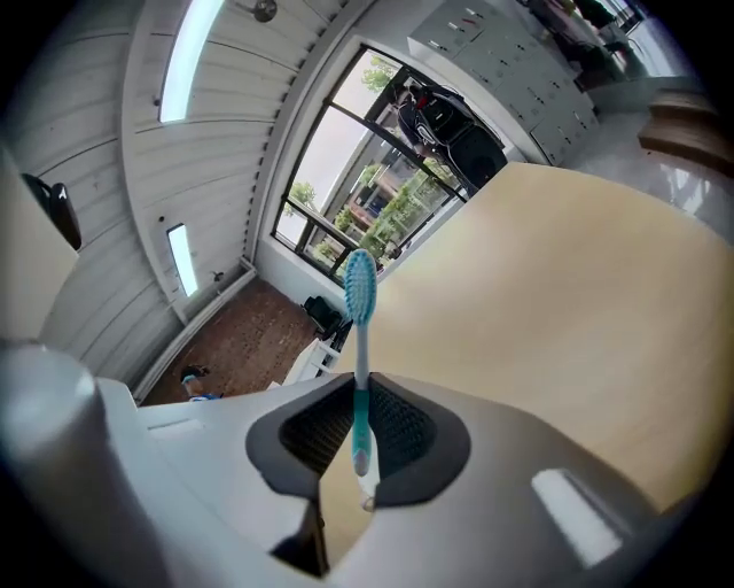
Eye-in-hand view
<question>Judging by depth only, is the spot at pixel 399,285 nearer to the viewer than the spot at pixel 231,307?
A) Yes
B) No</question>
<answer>A</answer>
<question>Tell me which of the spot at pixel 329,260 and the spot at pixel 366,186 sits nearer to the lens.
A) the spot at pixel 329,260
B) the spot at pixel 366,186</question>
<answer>B</answer>
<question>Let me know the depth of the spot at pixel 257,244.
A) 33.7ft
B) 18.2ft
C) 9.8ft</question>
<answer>C</answer>
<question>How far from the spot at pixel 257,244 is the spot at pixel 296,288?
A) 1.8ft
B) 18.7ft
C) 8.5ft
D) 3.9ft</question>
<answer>D</answer>
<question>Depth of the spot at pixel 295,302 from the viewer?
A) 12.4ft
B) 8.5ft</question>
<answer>A</answer>
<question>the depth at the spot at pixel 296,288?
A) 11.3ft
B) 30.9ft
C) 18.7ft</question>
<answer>A</answer>
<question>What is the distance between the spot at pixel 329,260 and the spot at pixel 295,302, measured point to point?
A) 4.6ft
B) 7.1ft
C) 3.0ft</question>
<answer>A</answer>
